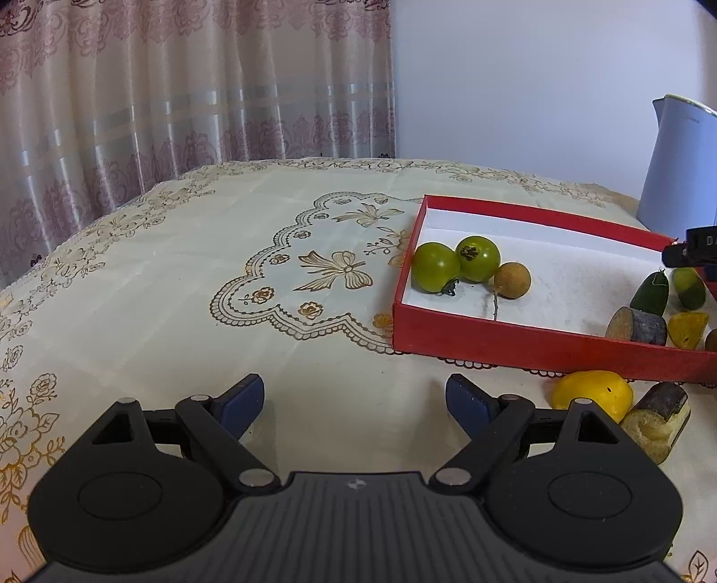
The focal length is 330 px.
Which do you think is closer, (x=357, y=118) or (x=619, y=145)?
(x=619, y=145)

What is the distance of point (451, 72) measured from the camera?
3.286 feet

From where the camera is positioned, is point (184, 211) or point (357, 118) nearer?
point (184, 211)

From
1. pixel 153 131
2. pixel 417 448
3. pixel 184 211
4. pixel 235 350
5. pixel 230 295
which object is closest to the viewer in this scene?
pixel 417 448

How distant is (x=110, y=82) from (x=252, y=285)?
721 millimetres

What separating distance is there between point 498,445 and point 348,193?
40.9 cm

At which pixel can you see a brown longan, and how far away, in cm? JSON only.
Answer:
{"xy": [512, 279], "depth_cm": 21.6}

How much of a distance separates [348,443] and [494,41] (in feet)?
4.248

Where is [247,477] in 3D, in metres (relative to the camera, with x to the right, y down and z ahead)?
(-0.023, 0.037, 0.060)

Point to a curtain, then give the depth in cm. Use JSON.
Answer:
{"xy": [179, 89], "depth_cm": 66.9}

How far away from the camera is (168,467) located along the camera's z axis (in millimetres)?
59

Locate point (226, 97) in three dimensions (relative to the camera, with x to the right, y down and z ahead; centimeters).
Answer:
(-36.3, -55.9, 76.5)

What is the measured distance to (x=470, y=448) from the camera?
0.071 metres

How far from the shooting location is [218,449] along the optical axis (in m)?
0.069

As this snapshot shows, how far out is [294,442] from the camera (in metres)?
0.145

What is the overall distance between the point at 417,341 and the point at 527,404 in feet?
0.321

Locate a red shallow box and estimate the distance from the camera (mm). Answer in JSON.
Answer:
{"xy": [529, 343], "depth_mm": 161}

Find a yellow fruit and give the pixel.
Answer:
[592,393]

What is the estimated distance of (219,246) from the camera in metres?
0.321

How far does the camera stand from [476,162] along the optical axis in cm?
114.4

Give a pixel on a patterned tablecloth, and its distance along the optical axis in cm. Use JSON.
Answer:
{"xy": [224, 278], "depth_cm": 27.0}

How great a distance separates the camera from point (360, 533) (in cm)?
4.7
